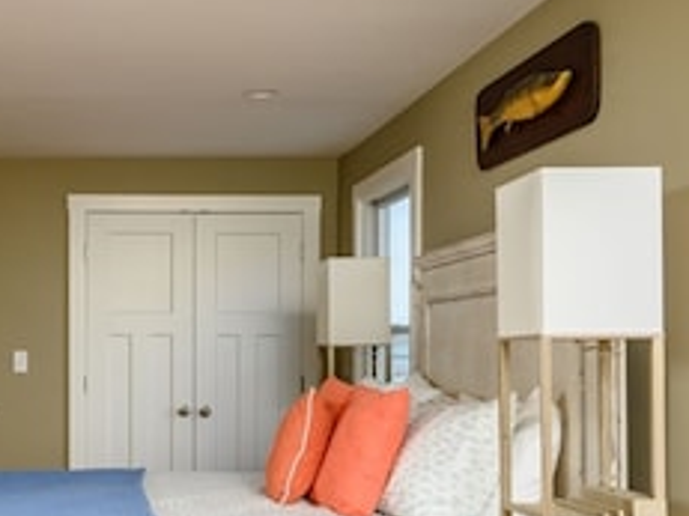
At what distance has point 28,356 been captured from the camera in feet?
17.8

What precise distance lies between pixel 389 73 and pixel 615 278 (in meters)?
1.95

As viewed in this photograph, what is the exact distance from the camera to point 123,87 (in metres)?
4.12

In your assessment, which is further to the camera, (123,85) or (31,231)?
(31,231)

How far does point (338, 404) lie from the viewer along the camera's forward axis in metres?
3.51

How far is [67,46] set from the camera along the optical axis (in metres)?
3.53

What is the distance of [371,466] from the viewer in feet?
9.91

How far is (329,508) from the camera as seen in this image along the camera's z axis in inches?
120

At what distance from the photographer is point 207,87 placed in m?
4.19

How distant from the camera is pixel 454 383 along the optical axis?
3.78 m

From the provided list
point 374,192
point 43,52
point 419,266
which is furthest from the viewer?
point 374,192

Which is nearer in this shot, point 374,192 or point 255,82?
point 255,82

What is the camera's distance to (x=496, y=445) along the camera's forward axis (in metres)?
2.93

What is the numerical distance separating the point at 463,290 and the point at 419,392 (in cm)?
39

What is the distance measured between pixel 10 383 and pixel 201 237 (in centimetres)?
135

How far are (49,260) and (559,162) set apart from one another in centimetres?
314

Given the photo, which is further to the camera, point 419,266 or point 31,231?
point 31,231

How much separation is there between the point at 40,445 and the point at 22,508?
8.49 ft

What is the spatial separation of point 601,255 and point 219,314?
352 cm

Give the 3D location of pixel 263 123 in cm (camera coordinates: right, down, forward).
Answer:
(-39, -62, 488)

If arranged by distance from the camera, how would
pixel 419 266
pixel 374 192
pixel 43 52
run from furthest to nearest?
1. pixel 374 192
2. pixel 419 266
3. pixel 43 52

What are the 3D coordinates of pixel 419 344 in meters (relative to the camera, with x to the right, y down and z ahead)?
(0.28, 0.36, 4.23)

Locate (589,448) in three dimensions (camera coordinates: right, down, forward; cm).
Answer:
(61, 50, 278)
